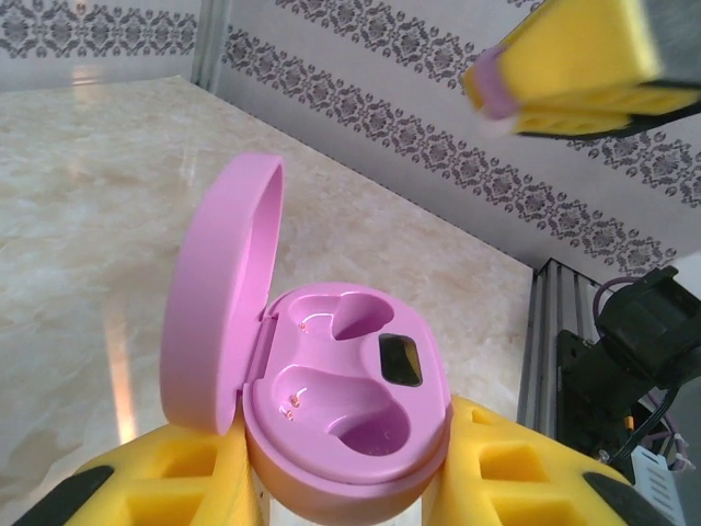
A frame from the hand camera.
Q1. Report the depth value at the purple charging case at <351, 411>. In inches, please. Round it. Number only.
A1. 3

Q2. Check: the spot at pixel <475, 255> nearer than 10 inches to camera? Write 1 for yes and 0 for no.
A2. 0

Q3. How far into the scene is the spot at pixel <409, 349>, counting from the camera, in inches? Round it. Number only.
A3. 4

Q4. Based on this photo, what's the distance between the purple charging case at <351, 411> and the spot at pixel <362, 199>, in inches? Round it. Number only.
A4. 23

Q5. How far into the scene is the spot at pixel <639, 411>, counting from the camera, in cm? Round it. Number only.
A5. 48

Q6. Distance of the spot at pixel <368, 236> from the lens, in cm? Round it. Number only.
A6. 57

